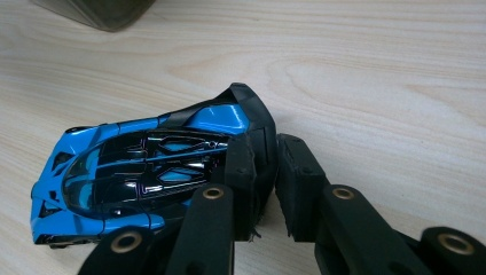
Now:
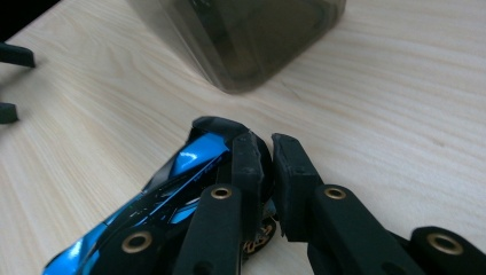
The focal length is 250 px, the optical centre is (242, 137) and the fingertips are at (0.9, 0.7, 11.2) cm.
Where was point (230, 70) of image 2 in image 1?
[111, 14]
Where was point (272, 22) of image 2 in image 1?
out of view
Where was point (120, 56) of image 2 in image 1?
[8, 31]
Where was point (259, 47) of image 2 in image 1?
out of view
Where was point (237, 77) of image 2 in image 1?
[118, 17]
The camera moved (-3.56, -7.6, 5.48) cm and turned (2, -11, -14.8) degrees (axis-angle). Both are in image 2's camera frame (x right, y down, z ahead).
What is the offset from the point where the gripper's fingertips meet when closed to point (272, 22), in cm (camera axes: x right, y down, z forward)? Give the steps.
Match in image 1: out of view, so can't triangulate
Estimated depth ≈ 15.2 cm
Right of the camera = (x − centre x) × depth ÷ focal length = (272 − 242) × 15.2 ÷ 250 = 1.8 cm
Down from the camera = (y − centre y) × depth ÷ focal length = (22 − 137) × 15.2 ÷ 250 = -7.0 cm
Offset = (right, down, depth) − fingertips = (1.8, -7.0, 15.2) − (0.9, 0.7, 11.2) = (0.9, -7.7, 4.0) cm
Between the fingers? no
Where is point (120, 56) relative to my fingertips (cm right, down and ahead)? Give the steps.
Match in image 1: (8, 31)
Lens distortion: small
Corrected for the turn = (8, 31) rotated by (-2, 11, 14.8) degrees = (114, 12)
Disparity in y = 12 − 56 = -44 px
Pixels from centre = 12 − 137 = -125 px
Depth = (focal length × move down − pixels from centre × move ahead) ÷ disparity = (250 × (-7.6) − (-125) × 5.48) ÷ (-44) = (-1900 − (-685)) ÷ (-44) = -1215 ÷ (-44) = 27.6 cm
Right of the camera = (x − centre x) × depth ÷ focal length = (120 − 242) × 27.6 ÷ 250 = -13.5 cm
Down from the camera = (y − centre y) × depth ÷ focal length = (56 − 137) × 27.6 ÷ 250 = -8.9 cm
Offset = (right, down, depth) − fingertips = (-13.5, -8.9, 27.6) − (0.9, 0.7, 11.2) = (-14.4, -9.6, 16.4) cm
Between the fingers? no
